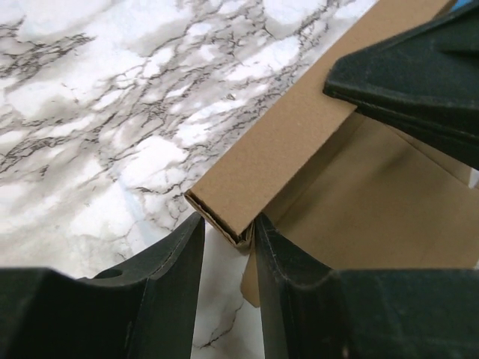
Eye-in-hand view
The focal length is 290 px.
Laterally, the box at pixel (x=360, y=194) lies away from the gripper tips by 8.2 centimetres to the right.
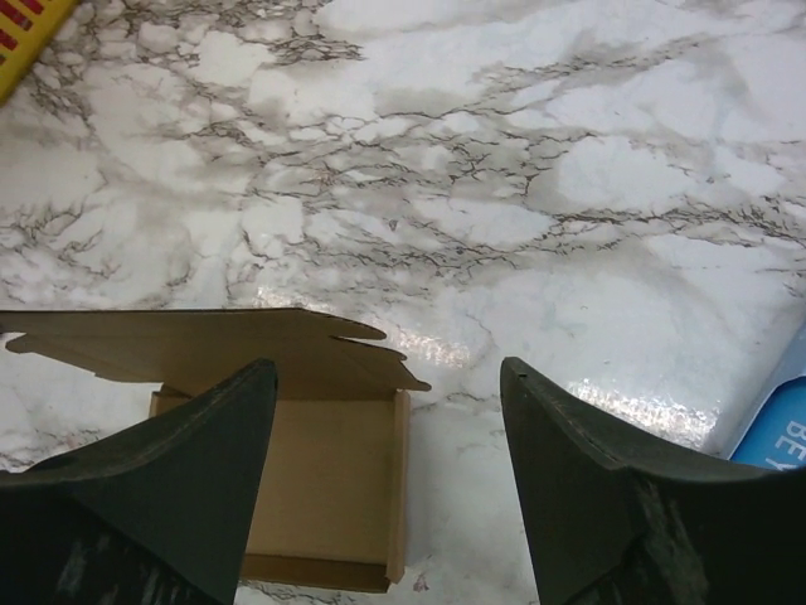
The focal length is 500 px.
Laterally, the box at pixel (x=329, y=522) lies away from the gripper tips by 3.2 centimetres to the left.
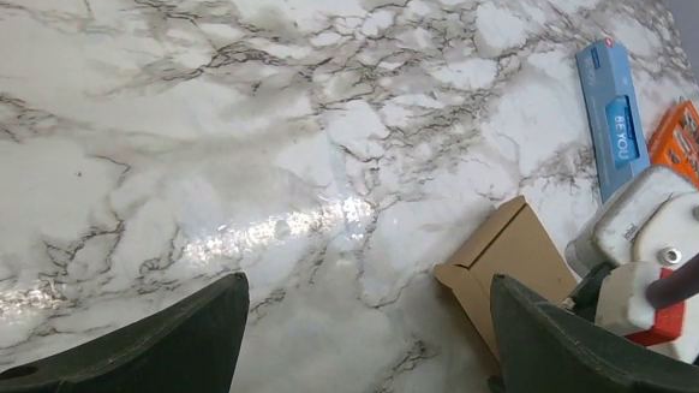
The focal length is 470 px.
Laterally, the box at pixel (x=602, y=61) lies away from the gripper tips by 20.9 centimetres to the right.
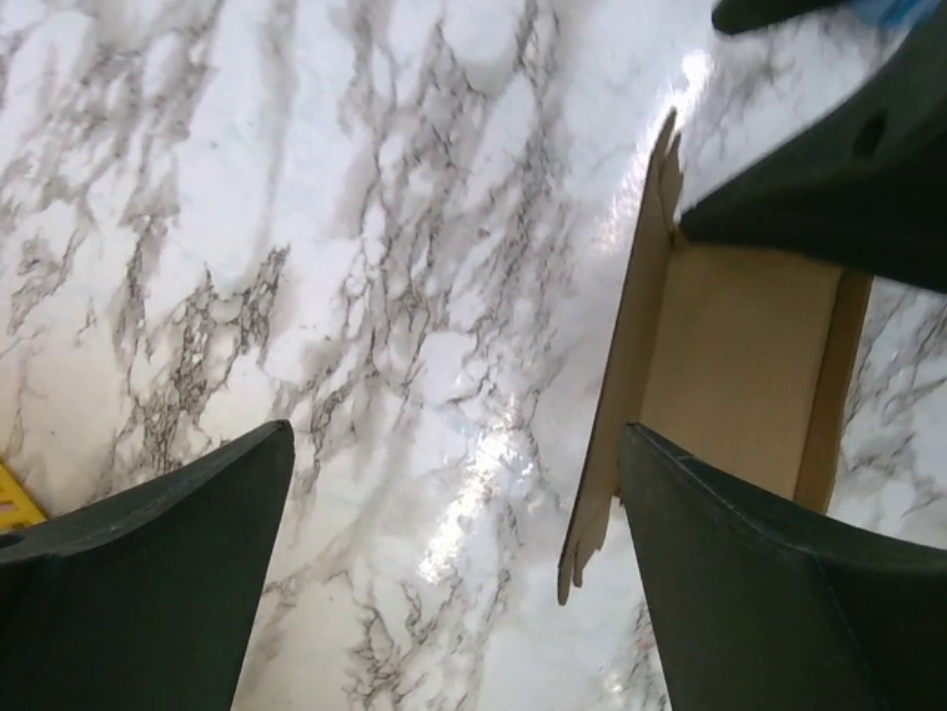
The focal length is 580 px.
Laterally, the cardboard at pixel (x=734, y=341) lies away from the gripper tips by 13.2 centimetres to the right.
